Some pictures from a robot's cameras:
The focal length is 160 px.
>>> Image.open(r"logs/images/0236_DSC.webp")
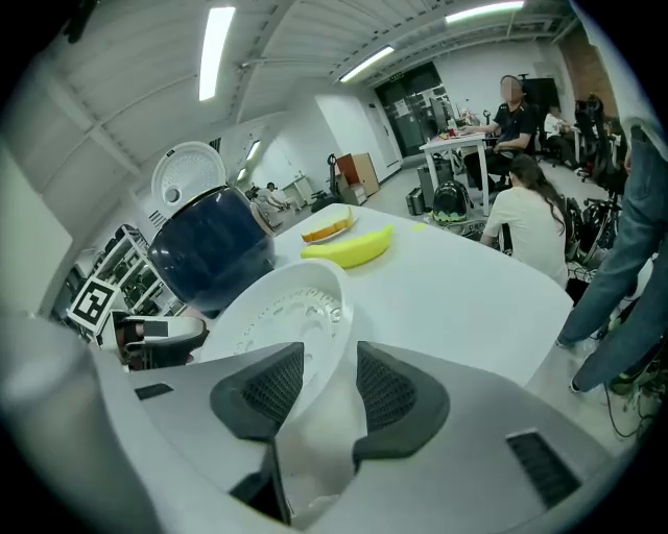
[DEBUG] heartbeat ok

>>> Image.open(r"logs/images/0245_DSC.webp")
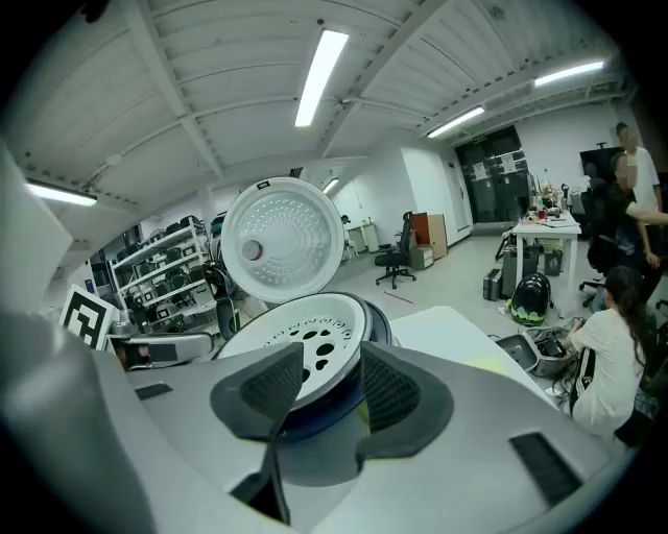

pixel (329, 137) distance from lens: 240.5cm
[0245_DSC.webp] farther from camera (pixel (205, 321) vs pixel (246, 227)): Pixel (205, 321)
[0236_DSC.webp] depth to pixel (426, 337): 10.9cm
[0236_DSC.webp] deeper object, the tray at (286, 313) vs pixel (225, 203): Pixel (225, 203)
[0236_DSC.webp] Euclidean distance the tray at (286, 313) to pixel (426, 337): 14.5cm
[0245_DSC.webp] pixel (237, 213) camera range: 30.6cm
